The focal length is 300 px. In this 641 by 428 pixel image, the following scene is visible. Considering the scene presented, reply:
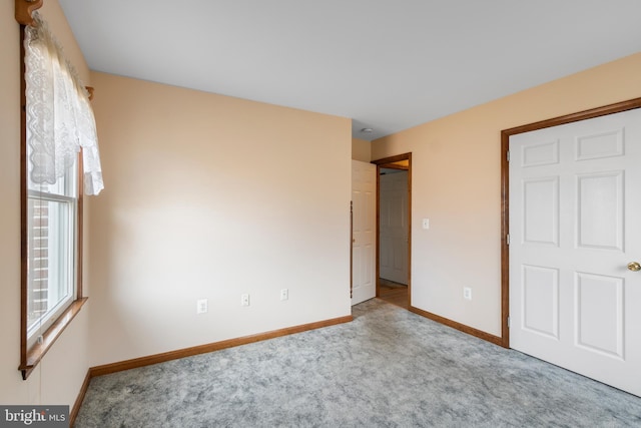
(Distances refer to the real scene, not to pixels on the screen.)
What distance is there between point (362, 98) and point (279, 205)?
1335 mm

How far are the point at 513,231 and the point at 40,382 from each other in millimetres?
3431

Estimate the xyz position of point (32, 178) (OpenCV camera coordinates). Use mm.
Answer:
(-1108, -135, 1143)

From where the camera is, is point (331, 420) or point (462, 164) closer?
point (331, 420)

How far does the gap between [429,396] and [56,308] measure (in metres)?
2.38

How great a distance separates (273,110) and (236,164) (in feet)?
2.27

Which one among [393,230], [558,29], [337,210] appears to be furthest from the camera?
[393,230]

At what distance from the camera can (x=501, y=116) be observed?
2.85m

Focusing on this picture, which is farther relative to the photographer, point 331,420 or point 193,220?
point 193,220

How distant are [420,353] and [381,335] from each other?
18.9 inches

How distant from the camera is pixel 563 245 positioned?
2.43 m

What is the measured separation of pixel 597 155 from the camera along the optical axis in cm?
224

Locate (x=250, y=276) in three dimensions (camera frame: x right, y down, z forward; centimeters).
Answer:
(-68, 61, 291)

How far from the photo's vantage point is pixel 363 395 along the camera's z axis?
6.76ft

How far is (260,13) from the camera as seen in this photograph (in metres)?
1.66

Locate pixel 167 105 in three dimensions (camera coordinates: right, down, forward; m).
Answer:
(-1.31, -0.93, 2.54)

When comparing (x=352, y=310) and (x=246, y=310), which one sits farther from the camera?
(x=352, y=310)

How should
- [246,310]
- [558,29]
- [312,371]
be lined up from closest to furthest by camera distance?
1. [558,29]
2. [312,371]
3. [246,310]

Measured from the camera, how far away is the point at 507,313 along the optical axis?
2.78m

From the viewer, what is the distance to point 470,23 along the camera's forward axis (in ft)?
5.67

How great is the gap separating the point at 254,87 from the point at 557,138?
260 centimetres

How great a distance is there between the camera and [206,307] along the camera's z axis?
106 inches

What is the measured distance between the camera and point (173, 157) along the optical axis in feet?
8.42
